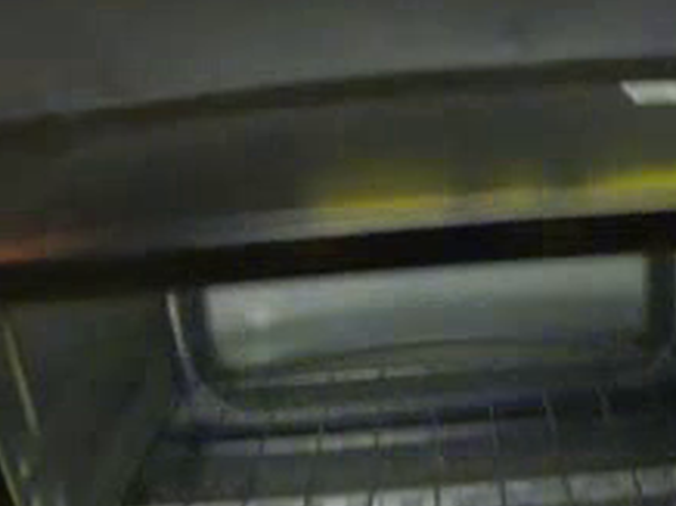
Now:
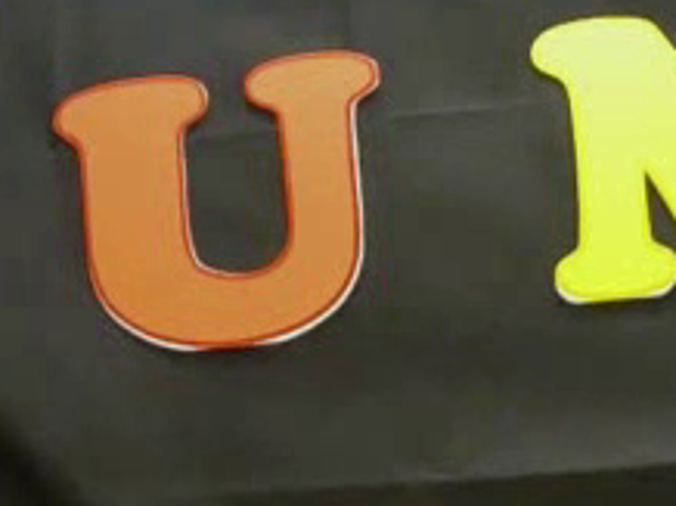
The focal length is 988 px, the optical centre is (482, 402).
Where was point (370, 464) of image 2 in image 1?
[22, 92]
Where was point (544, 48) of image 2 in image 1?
out of view
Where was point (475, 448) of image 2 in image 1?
[144, 73]
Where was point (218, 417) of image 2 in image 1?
out of view
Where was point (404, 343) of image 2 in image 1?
out of view
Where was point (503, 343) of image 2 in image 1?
out of view
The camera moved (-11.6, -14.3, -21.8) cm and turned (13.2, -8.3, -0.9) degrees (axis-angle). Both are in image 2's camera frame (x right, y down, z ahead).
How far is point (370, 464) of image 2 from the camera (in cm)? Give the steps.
Match in image 1: (22, 92)
Lens distortion: too large to triangulate
Depth by eye ≈ 85.2 cm
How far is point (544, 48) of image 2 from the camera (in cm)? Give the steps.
Match in image 1: out of view, so can't triangulate
Depth by eye ≈ 81.7 cm
